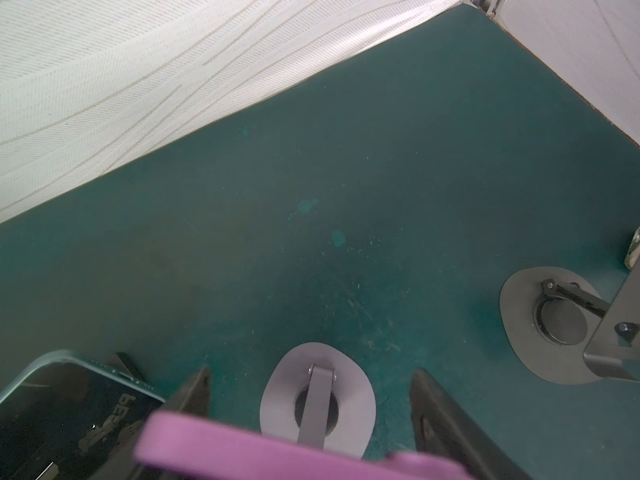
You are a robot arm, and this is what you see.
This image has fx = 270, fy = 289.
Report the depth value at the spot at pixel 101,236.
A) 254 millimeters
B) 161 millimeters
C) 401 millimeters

A

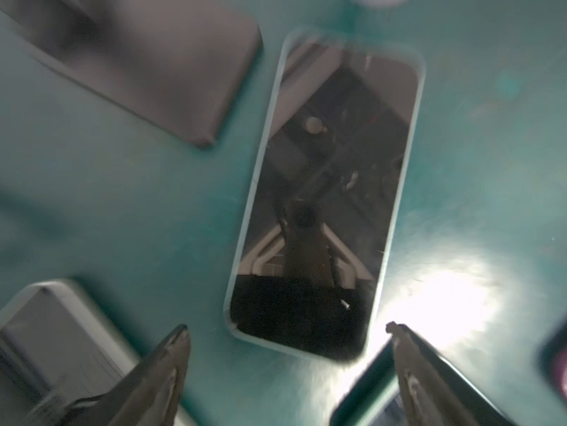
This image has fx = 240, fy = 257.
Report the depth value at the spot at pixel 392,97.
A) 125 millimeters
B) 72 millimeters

A

